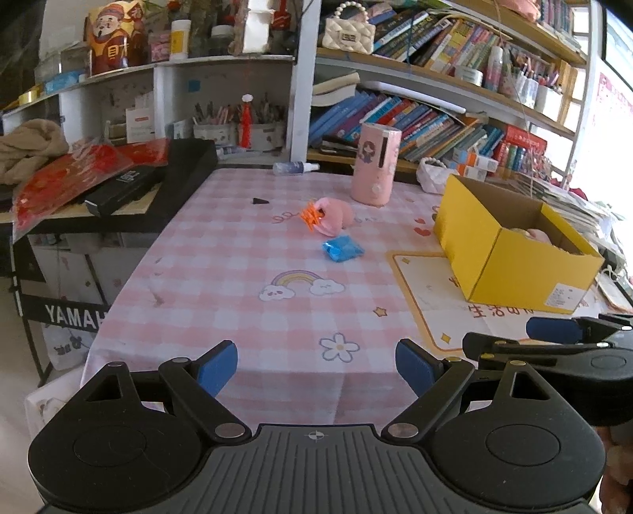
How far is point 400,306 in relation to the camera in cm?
35.7

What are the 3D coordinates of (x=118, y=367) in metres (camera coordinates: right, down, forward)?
(-0.067, 0.032, 0.079)

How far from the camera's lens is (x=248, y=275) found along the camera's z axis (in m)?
0.376

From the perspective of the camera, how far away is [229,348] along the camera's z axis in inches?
4.93

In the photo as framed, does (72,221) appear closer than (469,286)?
No

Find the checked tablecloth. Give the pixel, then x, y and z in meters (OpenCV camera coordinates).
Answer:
[245, 284], at (-0.090, 0.015, 0.359)

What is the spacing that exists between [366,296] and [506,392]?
300 mm

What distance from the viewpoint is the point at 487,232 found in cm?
33.9

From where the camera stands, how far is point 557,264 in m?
0.317

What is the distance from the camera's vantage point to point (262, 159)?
79.9cm

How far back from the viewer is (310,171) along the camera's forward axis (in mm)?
734

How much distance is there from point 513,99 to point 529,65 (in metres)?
0.145

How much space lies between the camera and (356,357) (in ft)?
0.945

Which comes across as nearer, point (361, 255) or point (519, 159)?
point (361, 255)

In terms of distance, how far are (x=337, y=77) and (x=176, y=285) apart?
664 mm

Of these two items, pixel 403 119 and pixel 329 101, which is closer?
pixel 329 101

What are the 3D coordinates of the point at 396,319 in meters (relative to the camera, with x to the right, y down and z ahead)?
(0.093, 0.055, 0.337)

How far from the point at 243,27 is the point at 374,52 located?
347 mm
